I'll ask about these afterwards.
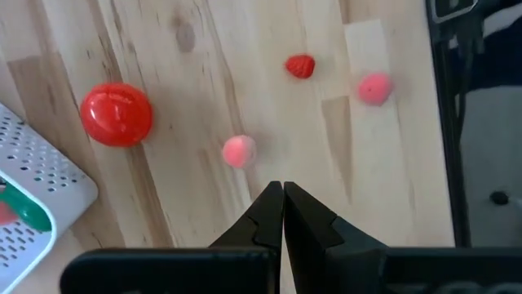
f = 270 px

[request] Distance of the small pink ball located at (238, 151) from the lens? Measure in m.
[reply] 0.239 m
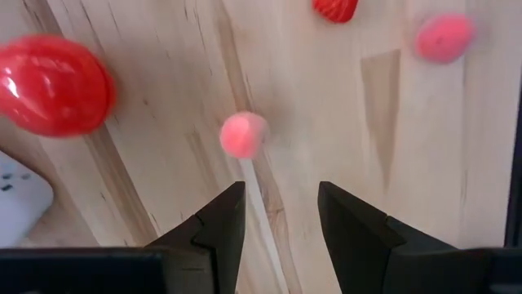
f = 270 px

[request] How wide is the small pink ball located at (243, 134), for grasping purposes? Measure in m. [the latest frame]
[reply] 0.029 m
